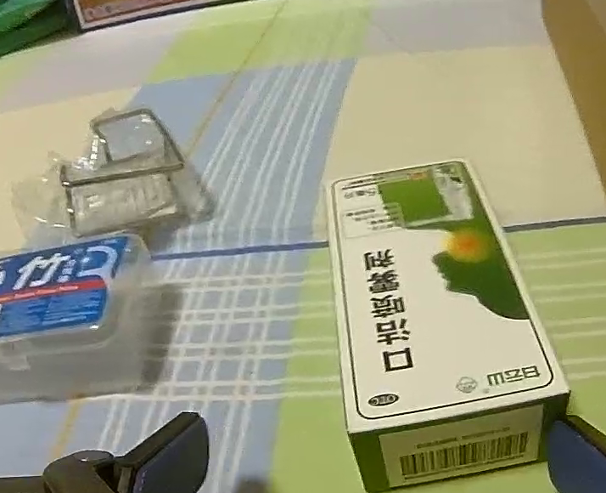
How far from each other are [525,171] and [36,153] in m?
0.280

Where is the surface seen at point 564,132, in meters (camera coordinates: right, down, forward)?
(0.121, -0.054, 0.277)

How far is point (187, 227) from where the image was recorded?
273 mm

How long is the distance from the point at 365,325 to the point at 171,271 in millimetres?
109

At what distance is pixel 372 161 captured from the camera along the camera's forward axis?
11.21 inches

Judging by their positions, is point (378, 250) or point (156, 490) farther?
point (378, 250)

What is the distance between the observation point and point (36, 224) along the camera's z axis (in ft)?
0.982

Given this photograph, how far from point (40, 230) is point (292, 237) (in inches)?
5.15

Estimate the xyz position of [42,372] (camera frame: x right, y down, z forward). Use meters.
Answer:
(-0.091, 0.042, 0.204)

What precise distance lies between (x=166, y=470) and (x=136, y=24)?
1.602 feet

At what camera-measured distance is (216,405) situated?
0.644ft

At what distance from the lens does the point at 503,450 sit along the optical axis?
0.151 m

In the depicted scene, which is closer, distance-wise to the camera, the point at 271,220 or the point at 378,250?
the point at 378,250

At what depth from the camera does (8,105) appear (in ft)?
1.437

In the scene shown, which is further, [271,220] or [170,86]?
[170,86]

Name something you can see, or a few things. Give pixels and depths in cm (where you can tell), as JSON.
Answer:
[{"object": "bagged wire stand", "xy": [122, 181]}, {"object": "blue label", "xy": [46, 313], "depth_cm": 20.2}]

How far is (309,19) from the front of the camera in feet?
1.457

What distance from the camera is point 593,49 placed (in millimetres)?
232
